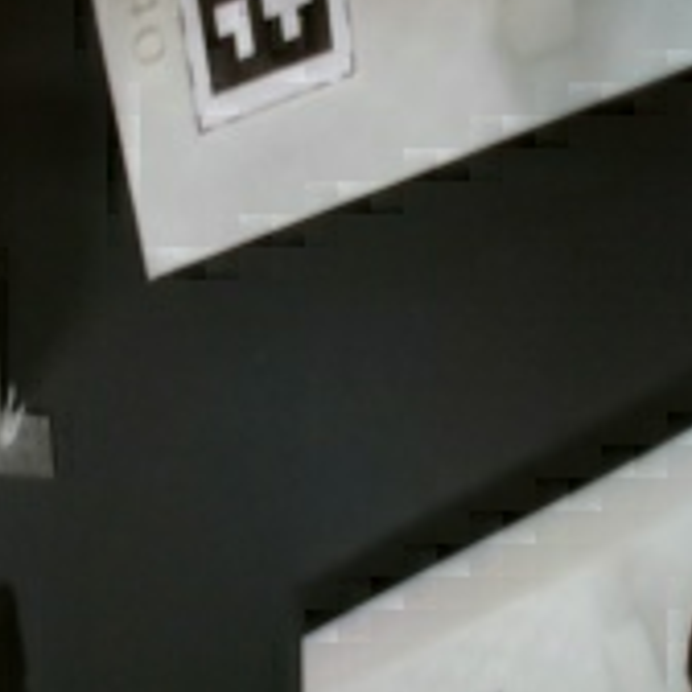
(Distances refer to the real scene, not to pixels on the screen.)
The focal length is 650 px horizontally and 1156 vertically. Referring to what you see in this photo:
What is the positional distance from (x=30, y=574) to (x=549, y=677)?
107 millimetres

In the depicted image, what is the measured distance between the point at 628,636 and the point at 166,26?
10.6 centimetres

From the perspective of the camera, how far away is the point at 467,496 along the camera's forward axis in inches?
5.42

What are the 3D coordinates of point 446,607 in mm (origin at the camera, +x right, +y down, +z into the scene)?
(20, 30, 133)

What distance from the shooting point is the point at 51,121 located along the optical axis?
0.113m

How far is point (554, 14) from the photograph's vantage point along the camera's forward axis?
8.6 cm

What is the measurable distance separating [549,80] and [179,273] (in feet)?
0.223

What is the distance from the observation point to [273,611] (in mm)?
141

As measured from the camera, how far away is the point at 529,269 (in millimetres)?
126

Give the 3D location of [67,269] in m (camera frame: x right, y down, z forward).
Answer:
(-0.052, -0.008, 0.119)

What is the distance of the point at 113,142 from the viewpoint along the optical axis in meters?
0.114

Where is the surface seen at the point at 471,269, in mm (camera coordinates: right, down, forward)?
(24, -8, 125)

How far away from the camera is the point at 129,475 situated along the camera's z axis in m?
0.131

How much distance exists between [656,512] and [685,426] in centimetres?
1.4

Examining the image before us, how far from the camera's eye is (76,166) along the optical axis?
0.377ft

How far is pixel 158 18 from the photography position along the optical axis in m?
0.099

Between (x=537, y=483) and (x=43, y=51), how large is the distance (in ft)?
0.348
